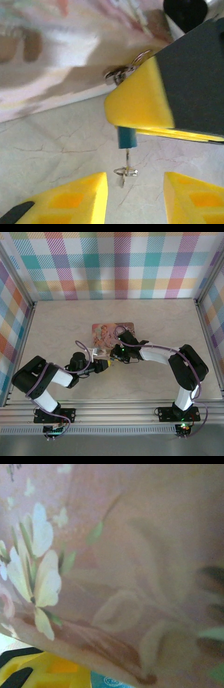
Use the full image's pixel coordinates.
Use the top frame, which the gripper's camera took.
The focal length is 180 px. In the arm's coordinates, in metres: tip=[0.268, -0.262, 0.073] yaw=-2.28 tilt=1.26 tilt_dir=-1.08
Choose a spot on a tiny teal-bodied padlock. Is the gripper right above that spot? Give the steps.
Tiny teal-bodied padlock: pixel (126, 138)
Going straight down, the gripper lands at: (71, 198)
Gap right in the picture ~ -0.008 m, ignoring height (the point only appears right of the landing spot because of the viewpoint)
Gap up in the picture ~ 0.022 m
Picture right, in the arm's axes = (cos(yaw), sin(yaw)) = (cos(-2.28), sin(-2.28)) = (-0.651, -0.759)
Picture up, in the arm's axes = (-sin(yaw), cos(yaw)) = (0.759, -0.651)
Move = gap right * picture right + gap up * picture up = -0.008 * (-0.651, -0.759) + 0.022 * (0.759, -0.651) = (0.022, -0.008) m
New position = tip + move = (0.268, -0.262) + (0.022, -0.008) = (0.290, -0.270) m
Length of the move = sqrt(0.022**2 + (-0.008)**2) = 0.023 m
Lined up (within 0.02 m)? 0.023 >= 0.02, so no
